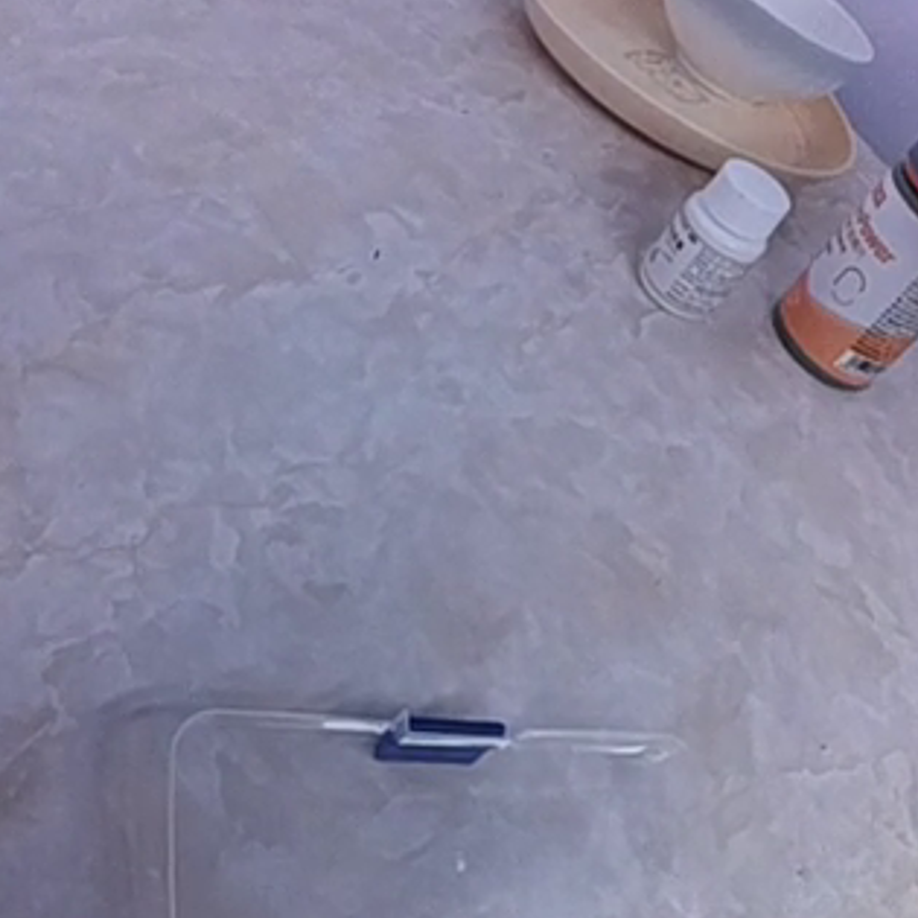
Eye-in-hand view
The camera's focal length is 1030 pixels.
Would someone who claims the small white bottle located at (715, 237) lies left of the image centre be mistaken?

Yes.

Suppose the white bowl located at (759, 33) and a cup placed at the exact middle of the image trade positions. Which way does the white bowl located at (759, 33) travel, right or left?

Left.

